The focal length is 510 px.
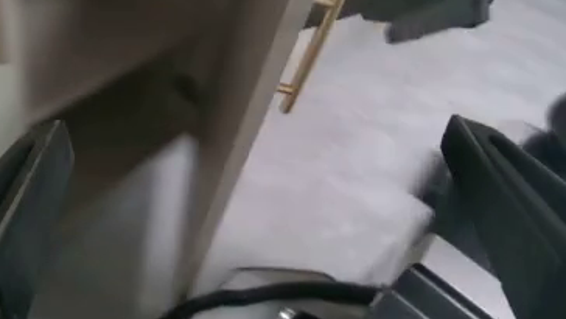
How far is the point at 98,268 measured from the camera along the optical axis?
2.745 feet

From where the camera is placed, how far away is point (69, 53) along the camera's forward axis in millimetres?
606

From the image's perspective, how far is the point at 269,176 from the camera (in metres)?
1.103

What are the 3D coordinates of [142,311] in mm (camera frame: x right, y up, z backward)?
(-236, -254, -822)

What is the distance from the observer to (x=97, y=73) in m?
0.599

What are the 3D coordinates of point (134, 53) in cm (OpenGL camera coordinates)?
(-19.7, 13.9, -64.9)

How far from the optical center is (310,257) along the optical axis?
103.8 cm

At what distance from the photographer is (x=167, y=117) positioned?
0.931 metres

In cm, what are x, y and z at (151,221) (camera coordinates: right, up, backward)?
(-24.8, -11.7, -92.9)

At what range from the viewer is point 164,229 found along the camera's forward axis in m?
0.931

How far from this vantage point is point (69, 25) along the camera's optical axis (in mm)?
636

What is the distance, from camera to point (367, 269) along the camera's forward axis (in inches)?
42.86
